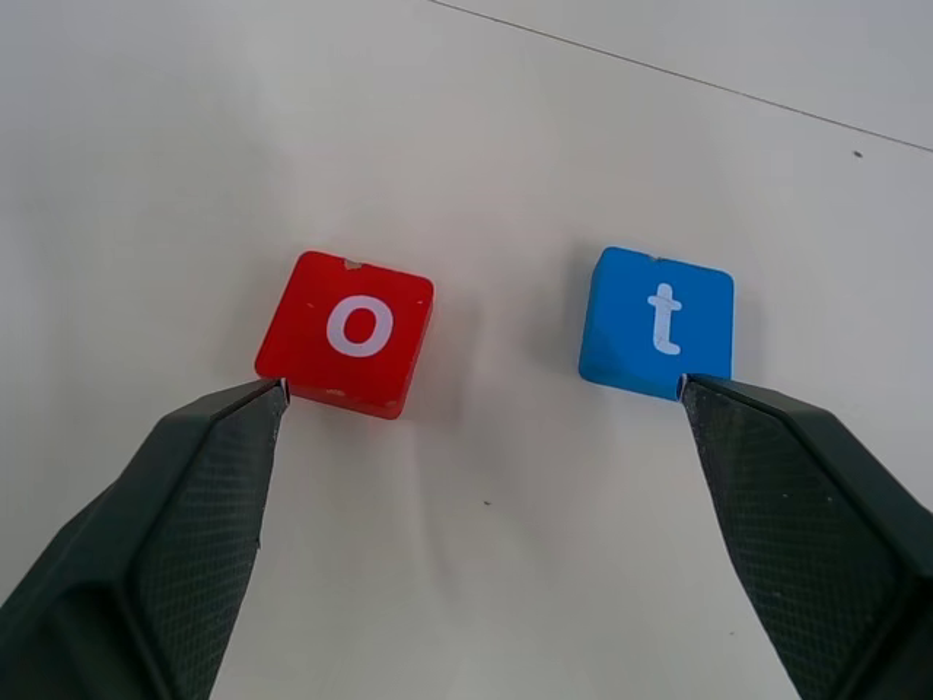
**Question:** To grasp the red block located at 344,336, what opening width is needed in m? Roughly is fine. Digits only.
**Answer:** 0.03

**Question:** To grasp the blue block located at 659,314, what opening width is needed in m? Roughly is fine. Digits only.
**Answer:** 0.03

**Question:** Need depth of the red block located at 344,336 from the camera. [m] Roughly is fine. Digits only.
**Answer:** 0.13

